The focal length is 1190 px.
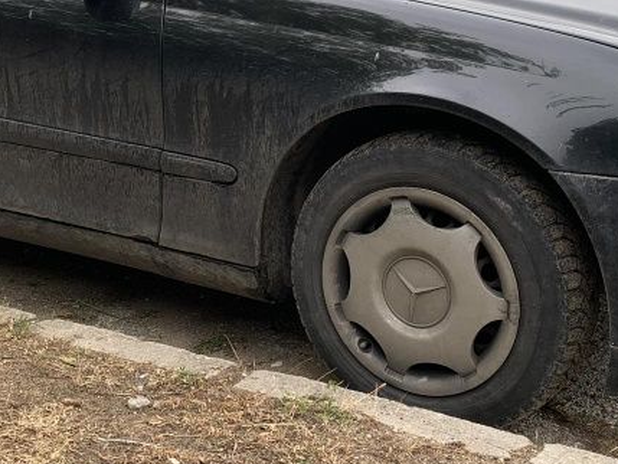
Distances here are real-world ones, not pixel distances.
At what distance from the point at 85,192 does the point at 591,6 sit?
156 centimetres

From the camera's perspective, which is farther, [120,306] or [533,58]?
[120,306]

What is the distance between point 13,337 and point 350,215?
1.01 metres

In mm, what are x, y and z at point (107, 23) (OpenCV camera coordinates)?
(-587, -606, 3413)

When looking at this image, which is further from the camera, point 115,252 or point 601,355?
point 115,252

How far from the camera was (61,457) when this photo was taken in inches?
101

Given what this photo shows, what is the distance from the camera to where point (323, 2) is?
3.13 meters

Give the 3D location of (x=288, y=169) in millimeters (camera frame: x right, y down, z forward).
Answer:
(-56, -171, 3241)

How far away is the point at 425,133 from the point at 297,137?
0.35 m

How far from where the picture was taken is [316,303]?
10.6 feet

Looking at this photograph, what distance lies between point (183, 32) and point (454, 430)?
52.0 inches

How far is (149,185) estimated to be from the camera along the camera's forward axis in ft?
11.3

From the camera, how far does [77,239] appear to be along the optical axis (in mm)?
3697

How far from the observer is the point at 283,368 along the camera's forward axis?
140 inches

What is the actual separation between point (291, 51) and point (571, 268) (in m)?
0.91

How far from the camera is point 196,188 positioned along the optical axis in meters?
3.37

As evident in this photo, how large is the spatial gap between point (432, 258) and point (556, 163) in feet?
1.33

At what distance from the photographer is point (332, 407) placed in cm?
287

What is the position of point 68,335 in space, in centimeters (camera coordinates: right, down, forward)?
(-68, 29, 334)

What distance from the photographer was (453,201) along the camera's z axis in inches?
116

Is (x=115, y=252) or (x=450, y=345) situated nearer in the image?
(x=450, y=345)
